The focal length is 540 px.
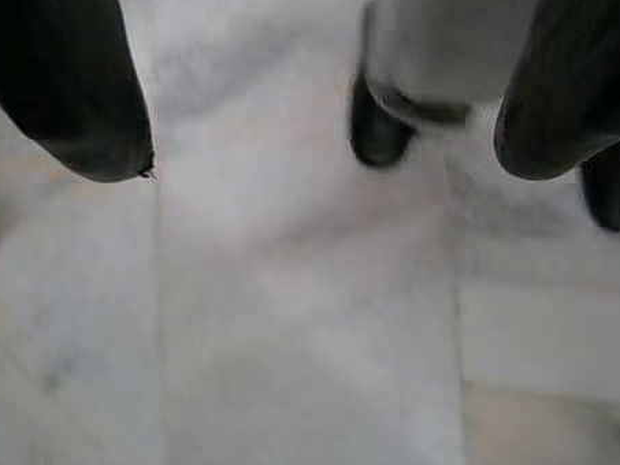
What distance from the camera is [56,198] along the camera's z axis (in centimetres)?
55.6

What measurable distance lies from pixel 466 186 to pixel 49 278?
1.426ft

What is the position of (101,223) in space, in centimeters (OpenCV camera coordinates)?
(-21.2, -0.9, 55.6)

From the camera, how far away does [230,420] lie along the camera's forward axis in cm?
55.0

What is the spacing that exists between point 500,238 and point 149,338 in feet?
1.210

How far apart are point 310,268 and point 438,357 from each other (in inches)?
6.12

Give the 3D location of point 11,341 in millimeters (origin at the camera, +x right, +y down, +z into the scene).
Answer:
(-304, 111, 556)

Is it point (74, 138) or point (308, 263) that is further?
point (308, 263)

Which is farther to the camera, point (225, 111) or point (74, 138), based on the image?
point (225, 111)

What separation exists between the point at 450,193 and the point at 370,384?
0.209m

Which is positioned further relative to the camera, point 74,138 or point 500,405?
point 500,405

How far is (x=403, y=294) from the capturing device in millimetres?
549

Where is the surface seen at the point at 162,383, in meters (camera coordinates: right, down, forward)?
(-0.149, 0.153, 0.554)

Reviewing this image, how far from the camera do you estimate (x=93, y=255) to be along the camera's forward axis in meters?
0.556

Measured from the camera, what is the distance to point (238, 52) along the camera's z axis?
1.835 feet

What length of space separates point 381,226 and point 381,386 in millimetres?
160

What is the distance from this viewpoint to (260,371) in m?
0.551

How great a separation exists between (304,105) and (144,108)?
475 millimetres

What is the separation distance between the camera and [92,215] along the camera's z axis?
21.87 inches

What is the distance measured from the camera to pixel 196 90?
0.558 m

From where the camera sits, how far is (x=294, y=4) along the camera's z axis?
560mm
